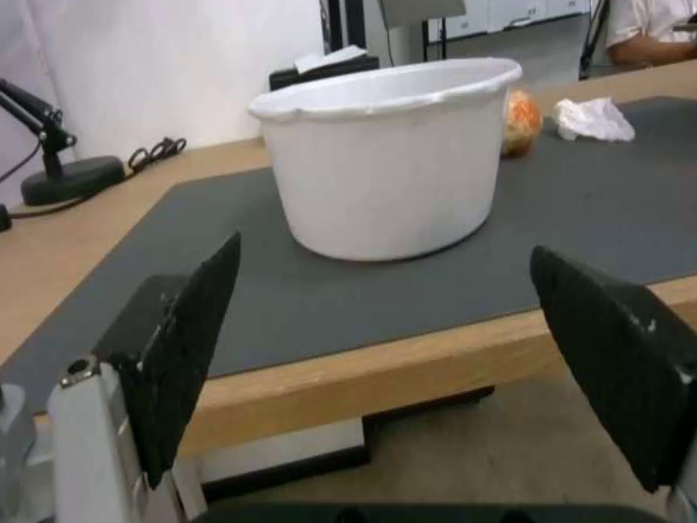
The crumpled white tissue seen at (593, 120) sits 17.6 inches from the camera.
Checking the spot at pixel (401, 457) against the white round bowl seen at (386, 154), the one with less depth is the white round bowl seen at (386, 154).
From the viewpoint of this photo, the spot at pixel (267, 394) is 8.5 inches away.
